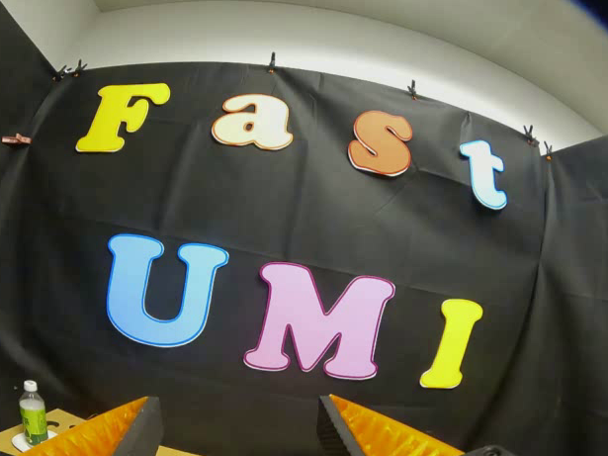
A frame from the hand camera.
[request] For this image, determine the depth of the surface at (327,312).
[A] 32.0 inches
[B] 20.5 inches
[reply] [A] 32.0 inches
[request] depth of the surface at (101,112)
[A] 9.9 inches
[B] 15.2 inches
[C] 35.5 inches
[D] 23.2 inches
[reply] [C] 35.5 inches
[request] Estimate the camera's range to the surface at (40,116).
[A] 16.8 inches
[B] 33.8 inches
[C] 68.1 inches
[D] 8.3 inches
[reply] [B] 33.8 inches
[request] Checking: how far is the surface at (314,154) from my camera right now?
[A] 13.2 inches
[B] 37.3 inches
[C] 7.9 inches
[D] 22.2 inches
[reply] [B] 37.3 inches
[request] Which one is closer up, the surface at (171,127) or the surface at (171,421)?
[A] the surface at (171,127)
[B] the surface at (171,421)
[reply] [B] the surface at (171,421)
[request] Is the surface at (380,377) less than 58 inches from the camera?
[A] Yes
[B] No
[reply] [A] Yes
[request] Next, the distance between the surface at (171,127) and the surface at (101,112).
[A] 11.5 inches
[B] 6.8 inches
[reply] [A] 11.5 inches
